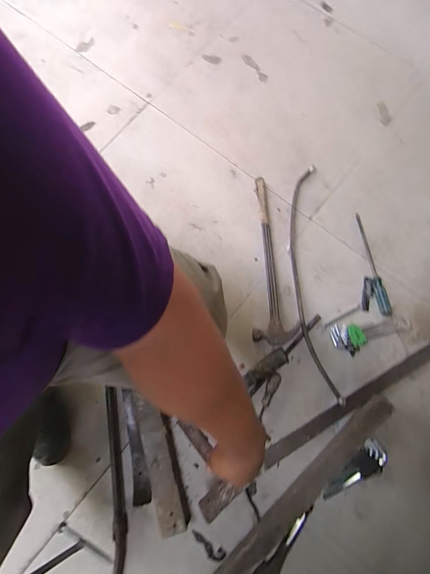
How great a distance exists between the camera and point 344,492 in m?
0.61

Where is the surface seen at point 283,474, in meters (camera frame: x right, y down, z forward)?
(0.154, 0.419, 0.613)

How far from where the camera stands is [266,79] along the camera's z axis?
827mm

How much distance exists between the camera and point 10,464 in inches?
14.63

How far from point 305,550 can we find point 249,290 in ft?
1.91

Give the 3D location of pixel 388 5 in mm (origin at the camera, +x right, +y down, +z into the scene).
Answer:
(576, -934, 910)

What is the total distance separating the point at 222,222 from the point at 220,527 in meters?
0.71

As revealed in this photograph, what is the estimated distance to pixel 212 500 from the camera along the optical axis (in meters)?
0.57

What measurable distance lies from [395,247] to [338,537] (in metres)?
0.69

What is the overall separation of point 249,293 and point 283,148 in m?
0.43

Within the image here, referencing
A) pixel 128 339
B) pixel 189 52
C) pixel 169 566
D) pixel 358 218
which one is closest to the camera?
pixel 128 339

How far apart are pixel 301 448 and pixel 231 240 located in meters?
0.53

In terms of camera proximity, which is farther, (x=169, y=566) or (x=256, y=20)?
(x=256, y=20)

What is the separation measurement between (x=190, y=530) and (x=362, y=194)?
91.7 cm

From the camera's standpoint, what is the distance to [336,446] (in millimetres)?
610

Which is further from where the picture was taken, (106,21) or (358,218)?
(106,21)

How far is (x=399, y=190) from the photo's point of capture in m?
0.74

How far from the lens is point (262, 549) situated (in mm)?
575

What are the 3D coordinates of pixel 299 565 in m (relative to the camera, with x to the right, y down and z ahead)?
(0.181, 0.593, 0.584)

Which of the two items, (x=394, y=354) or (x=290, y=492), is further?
(x=394, y=354)

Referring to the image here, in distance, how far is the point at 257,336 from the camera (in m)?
0.66

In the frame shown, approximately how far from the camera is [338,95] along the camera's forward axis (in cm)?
79.7

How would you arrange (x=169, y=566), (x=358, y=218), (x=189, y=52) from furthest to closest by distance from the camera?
(x=189, y=52) → (x=358, y=218) → (x=169, y=566)
